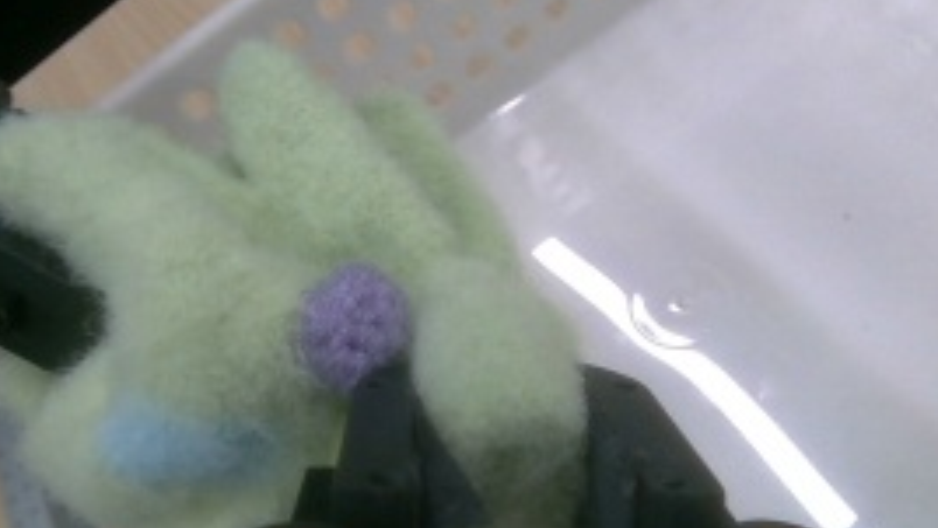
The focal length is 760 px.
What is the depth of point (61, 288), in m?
0.10
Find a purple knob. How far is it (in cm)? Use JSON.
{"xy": [358, 323], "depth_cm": 8.7}
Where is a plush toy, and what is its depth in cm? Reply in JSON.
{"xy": [260, 337], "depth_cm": 8.7}
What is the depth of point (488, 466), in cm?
8.4
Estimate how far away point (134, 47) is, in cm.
33.8
